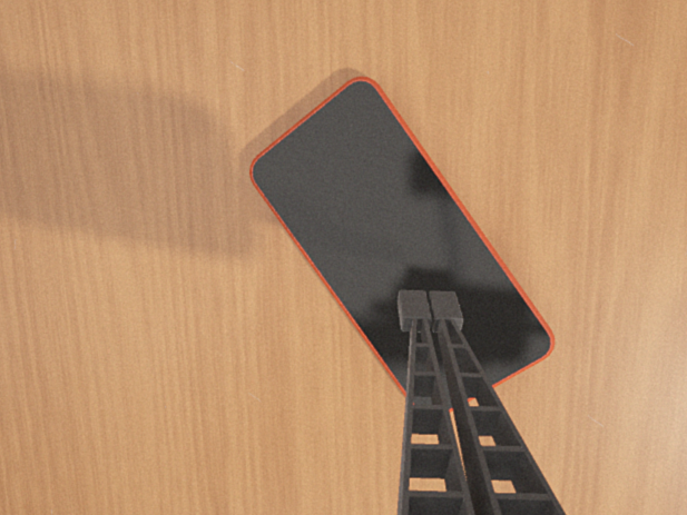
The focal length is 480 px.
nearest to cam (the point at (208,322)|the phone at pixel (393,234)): the phone at pixel (393,234)
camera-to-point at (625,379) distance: 8.0 inches
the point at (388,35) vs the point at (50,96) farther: the point at (50,96)
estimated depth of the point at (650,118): 7.3 inches
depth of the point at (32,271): 9.7 inches
